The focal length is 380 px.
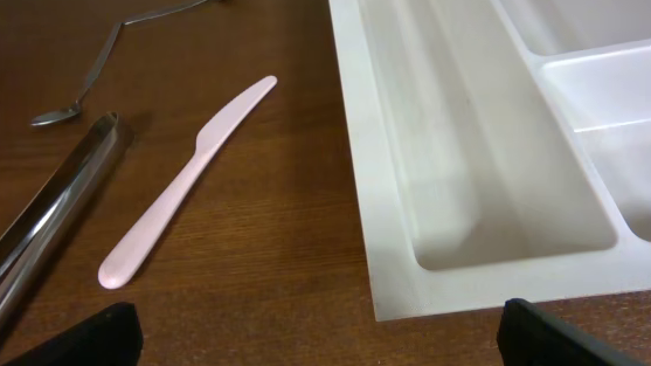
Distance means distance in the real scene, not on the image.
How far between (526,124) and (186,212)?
198 mm

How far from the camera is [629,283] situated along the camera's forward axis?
0.448 ft

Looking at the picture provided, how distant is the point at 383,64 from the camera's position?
10.66 inches

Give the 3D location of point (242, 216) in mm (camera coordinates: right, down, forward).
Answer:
(-49, 20, 224)

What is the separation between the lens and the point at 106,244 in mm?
228

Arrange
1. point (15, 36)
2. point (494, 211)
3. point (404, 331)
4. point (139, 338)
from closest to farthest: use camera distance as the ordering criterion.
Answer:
1. point (139, 338)
2. point (404, 331)
3. point (494, 211)
4. point (15, 36)

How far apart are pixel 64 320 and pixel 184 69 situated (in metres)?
0.197

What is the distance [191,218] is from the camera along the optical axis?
229mm

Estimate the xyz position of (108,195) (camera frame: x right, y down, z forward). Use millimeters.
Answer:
(-144, 9, 248)

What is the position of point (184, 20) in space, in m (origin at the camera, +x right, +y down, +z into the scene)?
(-0.128, -0.147, 0.342)

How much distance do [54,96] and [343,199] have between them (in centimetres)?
26.8

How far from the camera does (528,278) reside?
0.143 metres

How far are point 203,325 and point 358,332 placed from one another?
0.261ft

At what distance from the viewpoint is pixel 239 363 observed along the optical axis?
18.2 centimetres

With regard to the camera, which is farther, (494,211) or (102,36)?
(102,36)

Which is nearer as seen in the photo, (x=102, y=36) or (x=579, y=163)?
(x=579, y=163)

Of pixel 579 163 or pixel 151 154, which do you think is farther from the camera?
pixel 151 154

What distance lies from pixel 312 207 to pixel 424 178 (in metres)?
0.066

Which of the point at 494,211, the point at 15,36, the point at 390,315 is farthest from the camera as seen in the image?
the point at 15,36

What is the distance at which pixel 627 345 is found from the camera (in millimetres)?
161

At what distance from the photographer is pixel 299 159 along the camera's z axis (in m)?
0.240

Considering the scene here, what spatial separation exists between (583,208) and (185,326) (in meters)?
0.196

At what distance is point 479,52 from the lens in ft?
0.772
